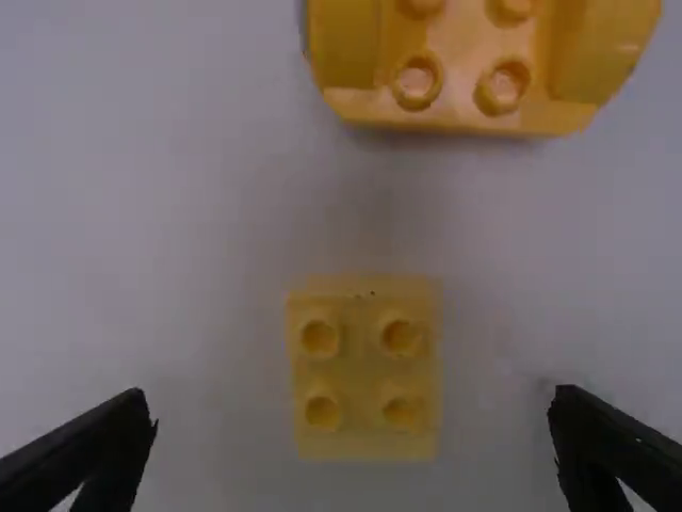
distance from camera to point x=127, y=347 (cm):
11.3
the block at x=362, y=368 z-depth (cm):
9.2
distance from point x=472, y=182 to the block at x=362, y=368 (cm):
5.0
estimated depth of point x=472, y=182 (cm):
9.8
est. distance point x=422, y=331 to point x=113, y=116 (cm):
9.0
